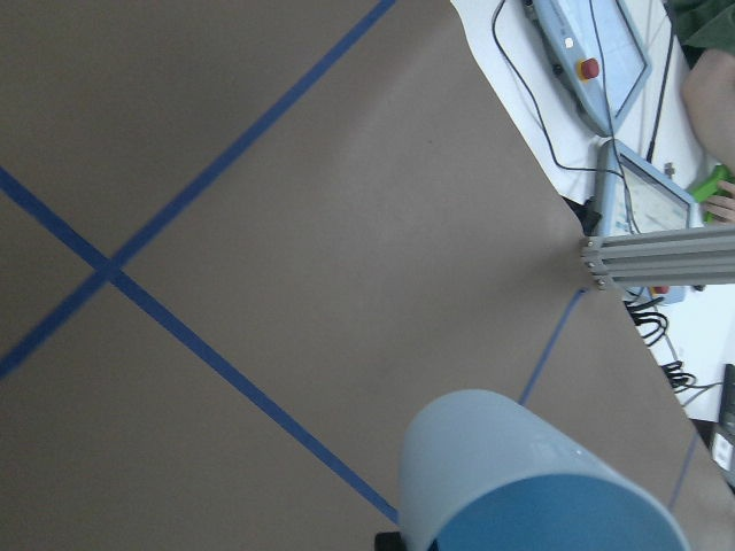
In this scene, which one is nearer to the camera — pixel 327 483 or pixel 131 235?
pixel 131 235

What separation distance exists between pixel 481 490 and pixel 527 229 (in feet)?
1.55

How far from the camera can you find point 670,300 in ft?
3.13

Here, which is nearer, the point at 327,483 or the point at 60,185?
the point at 60,185

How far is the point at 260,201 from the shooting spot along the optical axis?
1.312 feet

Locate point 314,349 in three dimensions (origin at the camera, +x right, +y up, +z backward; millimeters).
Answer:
(-43, -56, -422)

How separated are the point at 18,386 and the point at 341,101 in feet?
1.02

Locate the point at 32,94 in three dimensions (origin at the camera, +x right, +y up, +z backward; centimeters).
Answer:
(-19.9, 10.9, -31.5)

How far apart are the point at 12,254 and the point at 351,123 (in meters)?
0.27

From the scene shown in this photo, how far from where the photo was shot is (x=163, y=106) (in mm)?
360

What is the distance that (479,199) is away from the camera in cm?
54.7

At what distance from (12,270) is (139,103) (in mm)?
131

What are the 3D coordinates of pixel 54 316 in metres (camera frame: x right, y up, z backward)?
(-0.186, -0.022, -0.316)

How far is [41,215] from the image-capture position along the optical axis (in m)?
0.31

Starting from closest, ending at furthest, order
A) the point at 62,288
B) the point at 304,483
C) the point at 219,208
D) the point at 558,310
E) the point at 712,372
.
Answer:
1. the point at 62,288
2. the point at 219,208
3. the point at 304,483
4. the point at 558,310
5. the point at 712,372

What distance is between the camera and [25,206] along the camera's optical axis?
31.0cm

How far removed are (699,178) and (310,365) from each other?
3.434 feet

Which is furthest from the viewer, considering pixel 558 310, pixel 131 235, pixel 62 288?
pixel 558 310

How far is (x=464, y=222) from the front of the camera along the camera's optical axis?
53.3 cm

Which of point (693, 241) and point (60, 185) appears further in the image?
point (693, 241)

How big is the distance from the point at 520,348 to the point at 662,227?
0.54 metres

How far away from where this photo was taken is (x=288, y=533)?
0.40 m

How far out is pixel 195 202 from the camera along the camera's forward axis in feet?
1.22
